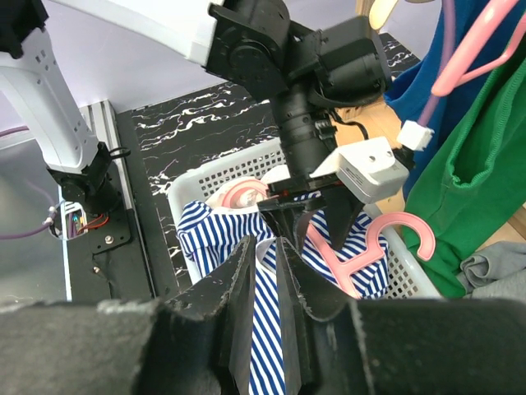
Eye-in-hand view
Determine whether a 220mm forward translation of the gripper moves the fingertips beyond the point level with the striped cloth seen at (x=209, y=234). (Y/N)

Y

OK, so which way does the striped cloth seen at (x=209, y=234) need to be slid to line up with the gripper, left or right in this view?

right

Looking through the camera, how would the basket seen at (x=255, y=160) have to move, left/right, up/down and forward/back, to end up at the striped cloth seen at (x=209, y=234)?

52mm to the left, 106mm down and 130mm back

